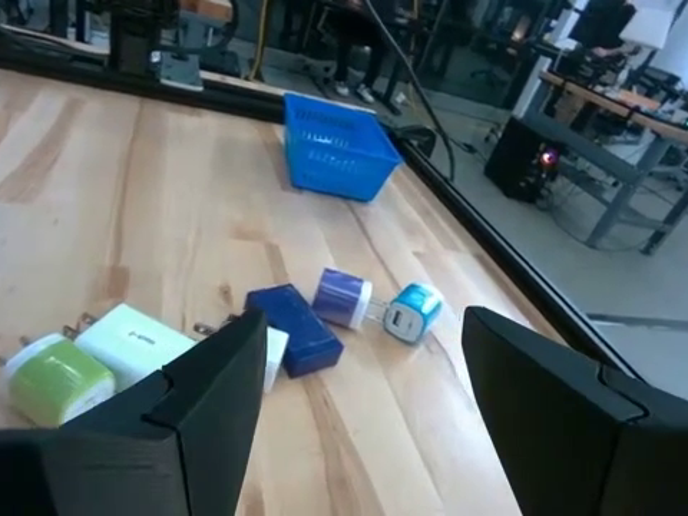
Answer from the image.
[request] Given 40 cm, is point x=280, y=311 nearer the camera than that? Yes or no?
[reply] yes
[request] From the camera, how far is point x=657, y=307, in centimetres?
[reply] 261.1 cm
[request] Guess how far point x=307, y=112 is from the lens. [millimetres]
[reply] 563 mm
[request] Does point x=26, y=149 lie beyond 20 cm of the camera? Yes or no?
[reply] yes
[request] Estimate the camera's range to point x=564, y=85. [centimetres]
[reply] 344.5 cm
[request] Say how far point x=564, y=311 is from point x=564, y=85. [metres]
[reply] 3.615 m
